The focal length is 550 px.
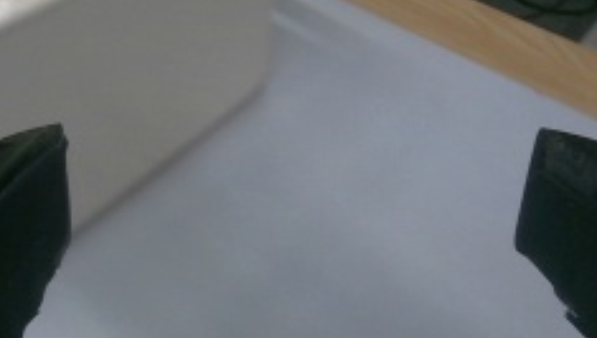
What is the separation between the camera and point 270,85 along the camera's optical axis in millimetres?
370

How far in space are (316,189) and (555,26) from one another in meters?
1.383

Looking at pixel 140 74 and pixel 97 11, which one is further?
pixel 140 74

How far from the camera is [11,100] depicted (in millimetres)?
193

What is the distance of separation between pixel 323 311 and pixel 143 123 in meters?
0.128

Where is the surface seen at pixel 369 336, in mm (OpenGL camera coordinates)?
(32, -78, -272)

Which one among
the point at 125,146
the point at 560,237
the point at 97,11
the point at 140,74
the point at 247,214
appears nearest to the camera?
the point at 560,237

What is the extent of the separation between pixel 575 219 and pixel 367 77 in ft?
1.000

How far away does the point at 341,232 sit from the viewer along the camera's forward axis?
304 millimetres

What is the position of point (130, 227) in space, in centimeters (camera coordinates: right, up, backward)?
(-9.1, -3.2, -29.5)

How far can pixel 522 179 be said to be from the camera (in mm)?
336

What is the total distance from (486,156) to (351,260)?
11.2 cm

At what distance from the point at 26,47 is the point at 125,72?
0.181ft

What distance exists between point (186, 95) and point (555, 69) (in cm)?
29.0

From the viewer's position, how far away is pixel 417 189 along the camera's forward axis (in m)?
0.326

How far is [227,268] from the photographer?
28.7 centimetres

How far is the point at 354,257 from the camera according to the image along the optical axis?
296mm

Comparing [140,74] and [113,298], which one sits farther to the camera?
[113,298]

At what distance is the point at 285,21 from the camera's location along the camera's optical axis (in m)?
0.412

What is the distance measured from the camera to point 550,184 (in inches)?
3.50

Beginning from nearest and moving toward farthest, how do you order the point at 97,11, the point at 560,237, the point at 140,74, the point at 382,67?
the point at 560,237 → the point at 97,11 → the point at 140,74 → the point at 382,67

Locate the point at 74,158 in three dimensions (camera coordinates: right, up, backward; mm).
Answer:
(-102, 4, -242)

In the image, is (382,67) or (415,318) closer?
(415,318)
